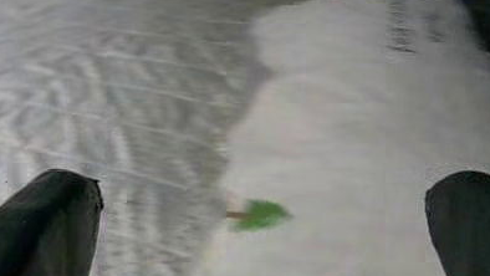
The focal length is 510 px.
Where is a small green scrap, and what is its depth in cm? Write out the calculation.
Location: (264, 213)
Endpoints: (234, 218), (285, 210)
Size in pixels = √((285 − 234)² + (218 − 210)²) = 52 px
True size ≈ 4.3 cm
Distance from the camera = focal length × true size / size in pixels = 510 × 4.3 / 52 = 42.2 cm
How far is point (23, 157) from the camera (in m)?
0.71
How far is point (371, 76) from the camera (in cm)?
50.4
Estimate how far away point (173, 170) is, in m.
0.67
